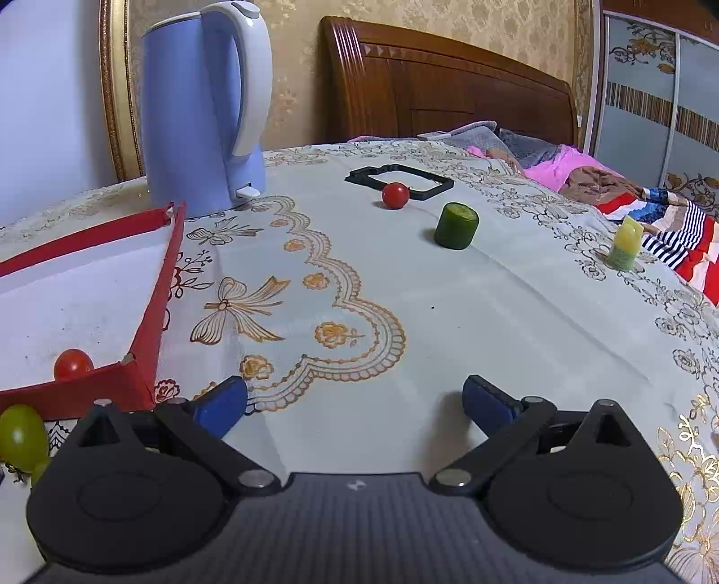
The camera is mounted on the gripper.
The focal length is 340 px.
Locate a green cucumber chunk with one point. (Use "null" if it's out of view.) <456, 225>
